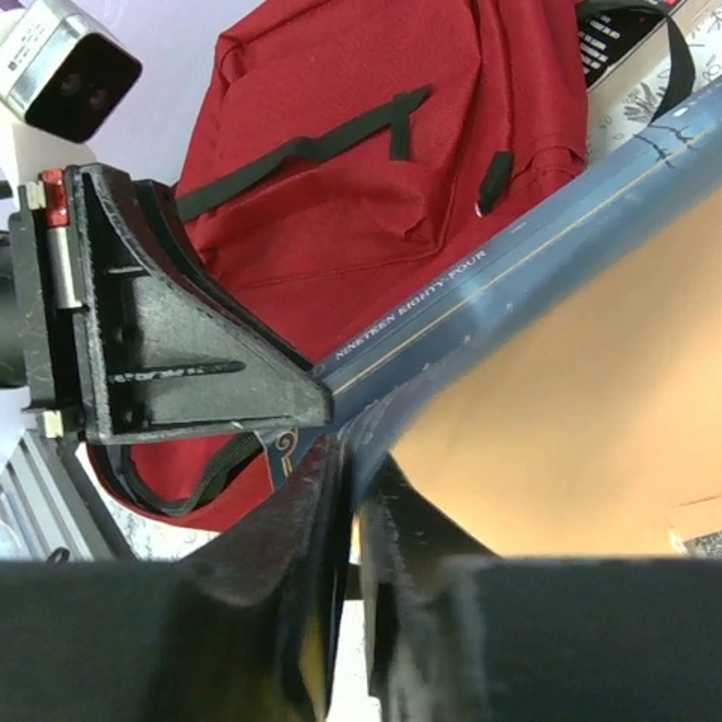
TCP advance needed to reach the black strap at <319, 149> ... 326 millimeters
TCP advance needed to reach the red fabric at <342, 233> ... 240 millimeters
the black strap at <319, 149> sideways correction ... left 21 millimeters
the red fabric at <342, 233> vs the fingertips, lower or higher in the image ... higher
